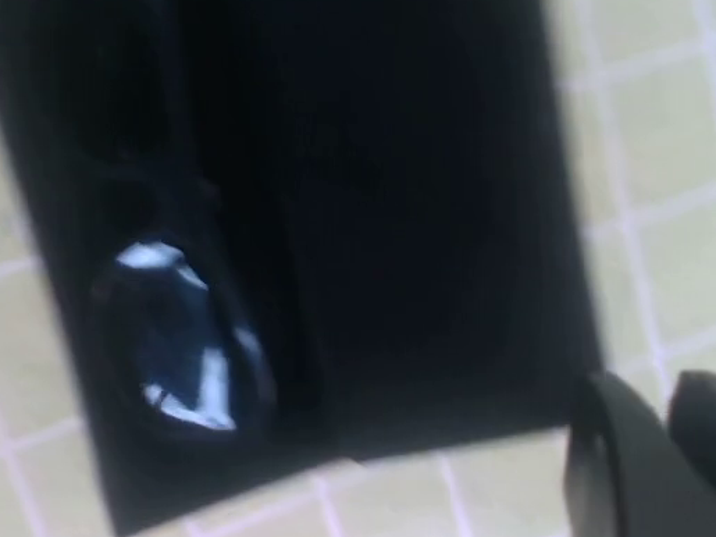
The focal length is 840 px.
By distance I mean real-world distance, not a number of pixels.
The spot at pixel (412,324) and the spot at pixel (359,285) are 1.8 cm apart.
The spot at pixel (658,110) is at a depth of 30.6 cm.
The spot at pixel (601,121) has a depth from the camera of 29.9 cm.
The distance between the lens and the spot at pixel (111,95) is 21.9 cm.
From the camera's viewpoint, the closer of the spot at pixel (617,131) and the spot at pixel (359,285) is the spot at pixel (359,285).
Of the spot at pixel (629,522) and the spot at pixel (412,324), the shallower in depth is the spot at pixel (629,522).
